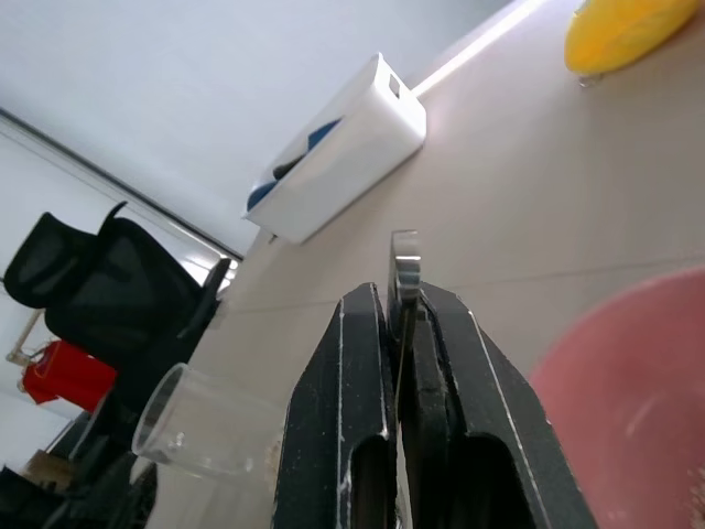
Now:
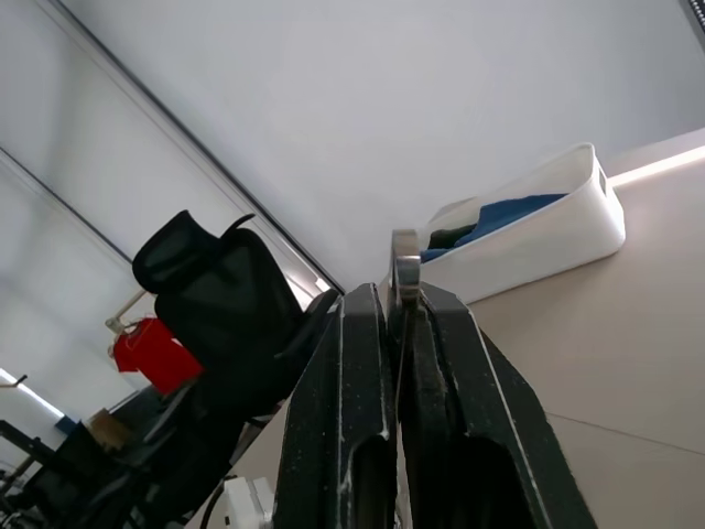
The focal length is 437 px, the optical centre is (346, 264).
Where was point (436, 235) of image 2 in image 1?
[278, 171]
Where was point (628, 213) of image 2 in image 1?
[429, 112]
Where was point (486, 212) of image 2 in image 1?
[313, 139]
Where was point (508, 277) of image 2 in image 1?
[340, 193]
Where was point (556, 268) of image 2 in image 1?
[376, 174]
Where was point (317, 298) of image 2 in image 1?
[212, 269]
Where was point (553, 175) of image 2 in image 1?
[358, 91]
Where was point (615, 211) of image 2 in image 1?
[410, 110]
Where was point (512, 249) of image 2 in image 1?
[332, 166]
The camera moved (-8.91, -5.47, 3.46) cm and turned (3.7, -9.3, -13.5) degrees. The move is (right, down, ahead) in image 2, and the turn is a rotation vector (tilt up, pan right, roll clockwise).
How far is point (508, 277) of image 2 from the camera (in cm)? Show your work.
Same point in image 1: (340, 193)
Lens distortion: small
Corrected for the turn = (340, 193) rotated by (-3.7, 9.3, 13.5) degrees = (424, 230)
Shift in x = 424 - 508 = -84 px
Pixels from centre = 424 - 346 = 78 px
Depth = (focal length * move right - pixels from centre * move ahead) / shift = (437 * (-8.91) - 78 * 3.46) / (-84) = (-3893.67 - 269.88) / (-84) = -4163.55 / (-84) = 49.6 cm
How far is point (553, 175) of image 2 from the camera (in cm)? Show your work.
Same point in image 1: (358, 91)
Lens distortion: small
Corrected for the turn = (358, 91) rotated by (-3.7, 9.3, 13.5) degrees = (465, 135)
Shift in x = 465 - 553 = -88 px
Pixels from centre = 465 - 346 = 119 px
Depth = (focal length * move right - pixels from centre * move ahead) / shift = (437 * (-8.91) - 119 * 3.46) / (-88) = (-3893.67 - 411.74) / (-88) = -4305.41 / (-88) = 48.9 cm
